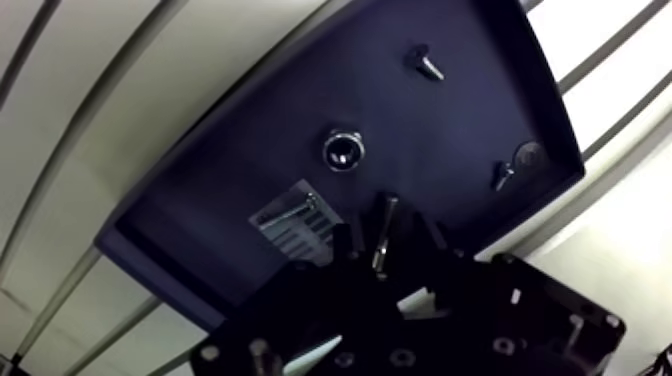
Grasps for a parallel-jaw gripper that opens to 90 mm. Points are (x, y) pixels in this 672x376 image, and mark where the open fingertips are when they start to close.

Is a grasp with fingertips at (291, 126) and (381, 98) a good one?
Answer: No

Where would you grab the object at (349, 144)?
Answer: [[297, 153], [387, 136]]

